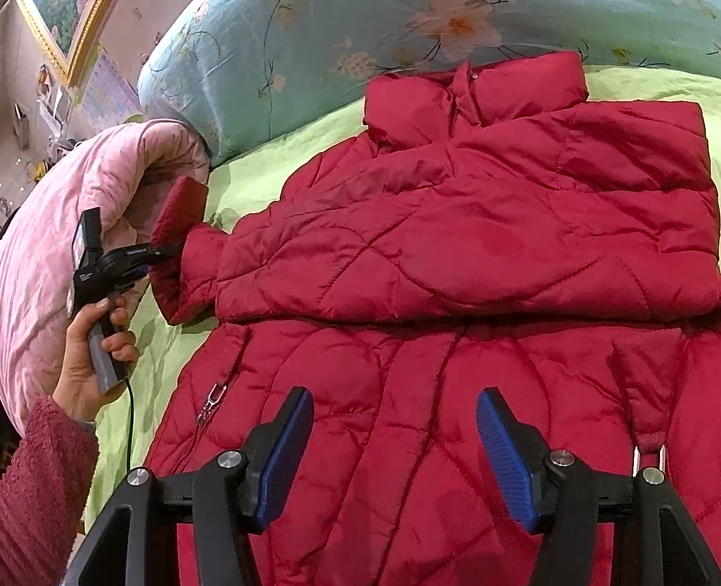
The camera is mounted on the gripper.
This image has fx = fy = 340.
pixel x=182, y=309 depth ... 36.5 cm
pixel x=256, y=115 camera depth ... 49.3 cm
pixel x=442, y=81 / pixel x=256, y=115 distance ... 31.9 cm
